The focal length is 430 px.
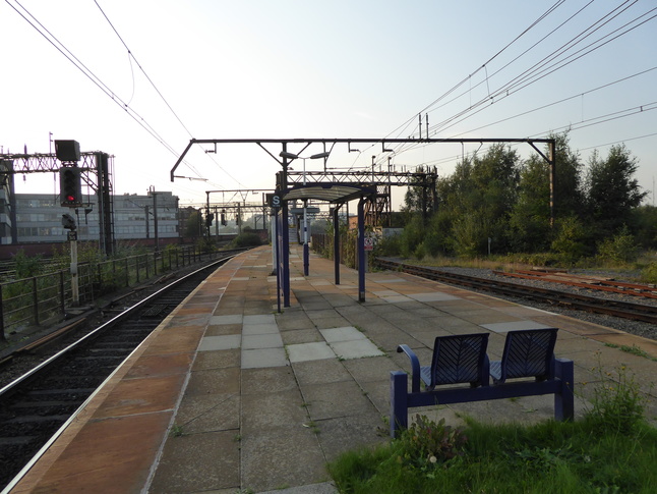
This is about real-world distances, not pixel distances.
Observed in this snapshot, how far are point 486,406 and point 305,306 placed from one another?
7.29 metres

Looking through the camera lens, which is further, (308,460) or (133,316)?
(133,316)

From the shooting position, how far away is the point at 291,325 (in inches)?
363

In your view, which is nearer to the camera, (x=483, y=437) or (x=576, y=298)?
(x=483, y=437)

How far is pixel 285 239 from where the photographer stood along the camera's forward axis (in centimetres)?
1110

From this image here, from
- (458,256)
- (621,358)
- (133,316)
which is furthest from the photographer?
(458,256)

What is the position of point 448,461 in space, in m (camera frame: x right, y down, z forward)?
(0.91, 1.63, 3.28)

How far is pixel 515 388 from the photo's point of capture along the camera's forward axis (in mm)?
4117

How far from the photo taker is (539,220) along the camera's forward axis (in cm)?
2845

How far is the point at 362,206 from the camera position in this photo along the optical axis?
11.5m

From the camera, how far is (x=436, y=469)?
3.19 m

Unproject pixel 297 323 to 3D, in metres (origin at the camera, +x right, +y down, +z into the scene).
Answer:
(-0.68, 1.67, 9.41)

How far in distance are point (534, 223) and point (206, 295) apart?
22.8 meters

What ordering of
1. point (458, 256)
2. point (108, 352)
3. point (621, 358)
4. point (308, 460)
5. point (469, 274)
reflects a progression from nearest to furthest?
1. point (308, 460)
2. point (621, 358)
3. point (108, 352)
4. point (469, 274)
5. point (458, 256)

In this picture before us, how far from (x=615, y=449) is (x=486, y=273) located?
19156mm

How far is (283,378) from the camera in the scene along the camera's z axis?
584cm

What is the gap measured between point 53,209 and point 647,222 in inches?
3339

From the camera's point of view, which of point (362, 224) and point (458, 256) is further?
point (458, 256)

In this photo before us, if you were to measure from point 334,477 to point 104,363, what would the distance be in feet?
19.4

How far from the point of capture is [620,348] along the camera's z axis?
676 cm

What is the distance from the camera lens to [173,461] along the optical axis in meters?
3.70

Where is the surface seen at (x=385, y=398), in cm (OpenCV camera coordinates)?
(66, 175, 498)

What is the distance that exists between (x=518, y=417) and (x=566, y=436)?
633 millimetres
